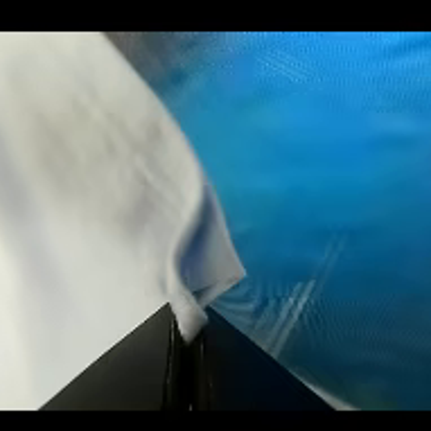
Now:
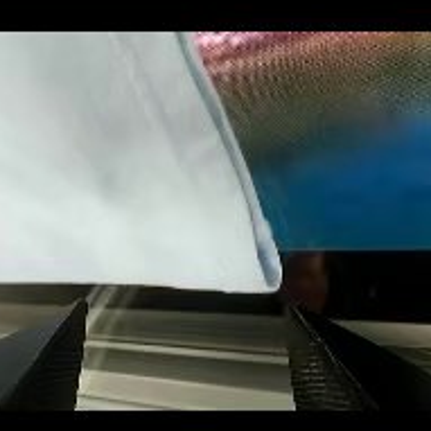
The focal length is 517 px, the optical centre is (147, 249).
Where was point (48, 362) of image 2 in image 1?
on the gripper
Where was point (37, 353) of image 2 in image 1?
on the gripper
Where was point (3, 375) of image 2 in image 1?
on the gripper
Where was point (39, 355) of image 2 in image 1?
on the gripper
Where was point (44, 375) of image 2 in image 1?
on the gripper
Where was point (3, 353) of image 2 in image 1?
on the gripper
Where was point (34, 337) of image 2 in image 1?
on the gripper
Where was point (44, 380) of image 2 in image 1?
on the gripper
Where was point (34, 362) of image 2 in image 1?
on the gripper
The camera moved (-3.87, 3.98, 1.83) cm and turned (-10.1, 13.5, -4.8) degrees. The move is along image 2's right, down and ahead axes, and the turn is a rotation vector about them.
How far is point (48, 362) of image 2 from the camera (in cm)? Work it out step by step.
In image 1: it moves with the camera, so can't triangulate
Depth ≈ 14.3 cm
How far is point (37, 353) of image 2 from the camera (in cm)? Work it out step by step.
In image 1: it moves with the camera, so can't triangulate
Depth ≈ 13.7 cm
